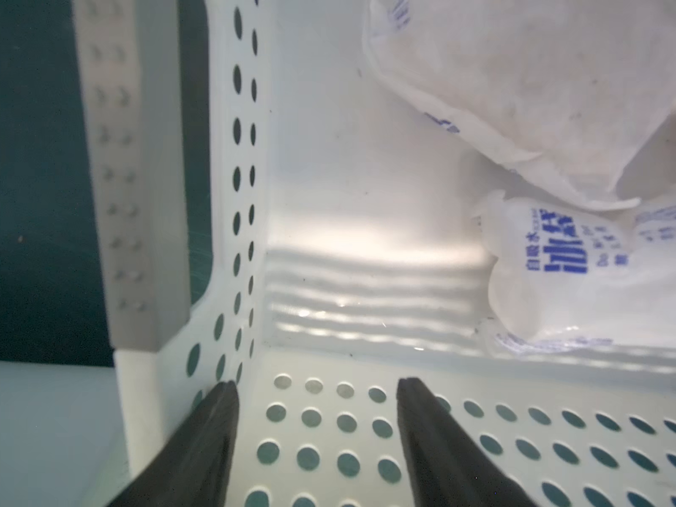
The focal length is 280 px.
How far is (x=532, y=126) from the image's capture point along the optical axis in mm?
125

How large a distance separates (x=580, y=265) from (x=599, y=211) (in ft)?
0.089

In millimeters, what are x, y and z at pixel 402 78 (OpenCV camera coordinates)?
(26, -68, 119)

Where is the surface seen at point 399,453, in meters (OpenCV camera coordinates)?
(0.025, 0.080, 0.129)

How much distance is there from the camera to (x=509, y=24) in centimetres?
11.4

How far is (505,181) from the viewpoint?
134 mm

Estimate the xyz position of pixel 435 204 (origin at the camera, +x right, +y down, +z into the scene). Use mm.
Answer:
(45, -21, 136)

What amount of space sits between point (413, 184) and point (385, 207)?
0.050 feet

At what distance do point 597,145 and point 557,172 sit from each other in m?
0.016

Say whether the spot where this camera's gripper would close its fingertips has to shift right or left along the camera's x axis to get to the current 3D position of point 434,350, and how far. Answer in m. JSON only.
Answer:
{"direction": "right", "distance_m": 0.055}

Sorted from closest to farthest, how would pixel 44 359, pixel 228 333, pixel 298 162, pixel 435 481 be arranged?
pixel 435 481 < pixel 228 333 < pixel 298 162 < pixel 44 359

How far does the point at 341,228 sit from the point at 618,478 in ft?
0.506

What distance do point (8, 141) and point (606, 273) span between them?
0.893 ft

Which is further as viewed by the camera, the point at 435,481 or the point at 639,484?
the point at 639,484

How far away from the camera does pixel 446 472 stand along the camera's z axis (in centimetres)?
7.0

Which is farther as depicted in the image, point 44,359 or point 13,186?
point 44,359

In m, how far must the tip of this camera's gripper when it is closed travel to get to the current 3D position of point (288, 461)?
0.043

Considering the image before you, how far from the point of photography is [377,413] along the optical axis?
139 mm

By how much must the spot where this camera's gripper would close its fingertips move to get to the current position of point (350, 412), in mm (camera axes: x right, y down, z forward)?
(9, 22, 41)

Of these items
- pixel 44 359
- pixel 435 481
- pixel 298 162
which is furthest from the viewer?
pixel 44 359

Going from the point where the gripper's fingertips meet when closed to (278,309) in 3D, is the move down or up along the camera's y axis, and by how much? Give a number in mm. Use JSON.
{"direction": "up", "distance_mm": 21}

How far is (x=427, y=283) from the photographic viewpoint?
5.78 inches

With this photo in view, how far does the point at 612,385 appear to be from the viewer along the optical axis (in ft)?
0.550

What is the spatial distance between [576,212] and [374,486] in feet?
0.450

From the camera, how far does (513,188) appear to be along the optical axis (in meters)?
0.135

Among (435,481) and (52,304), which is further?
(52,304)

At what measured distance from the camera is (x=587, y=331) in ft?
0.444
